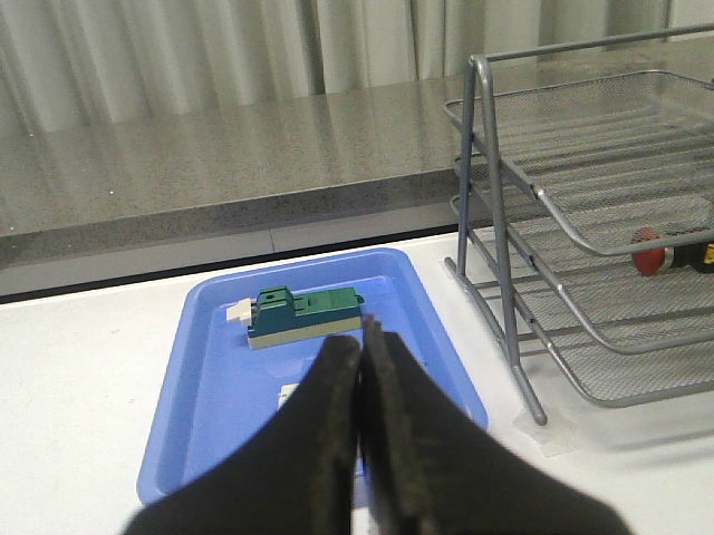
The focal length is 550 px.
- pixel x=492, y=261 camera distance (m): 0.533
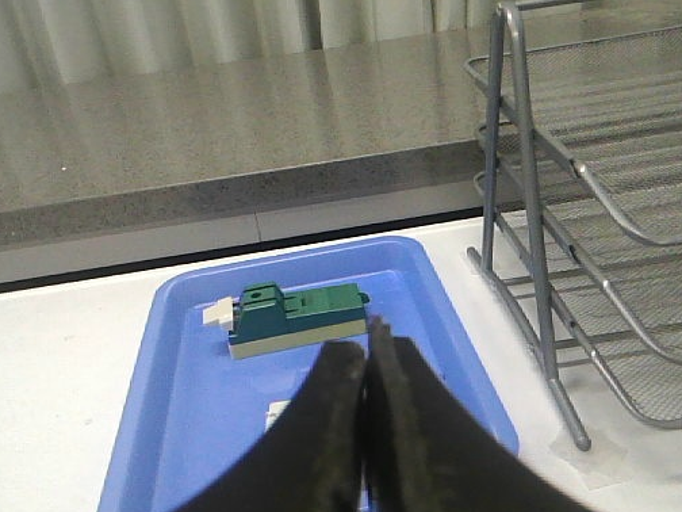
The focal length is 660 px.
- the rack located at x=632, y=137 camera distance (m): 0.507
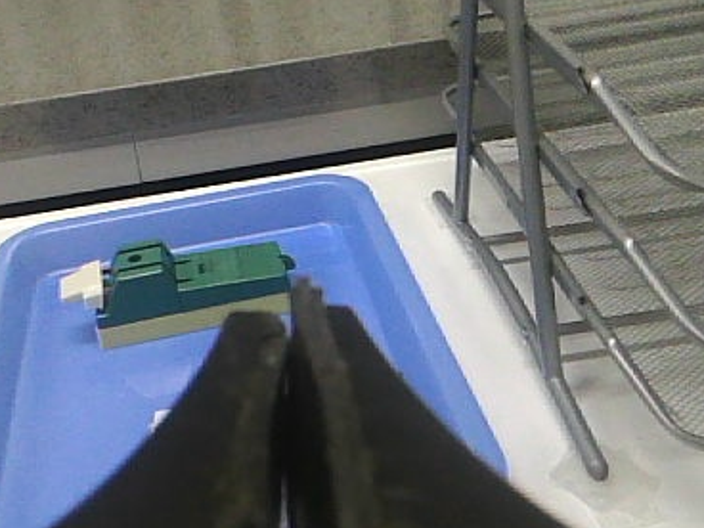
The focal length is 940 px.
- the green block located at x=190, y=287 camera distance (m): 0.567
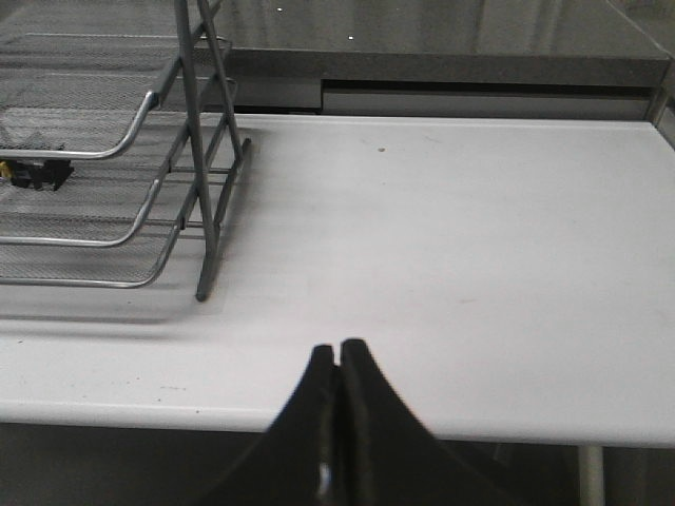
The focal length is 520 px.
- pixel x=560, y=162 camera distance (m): 0.657
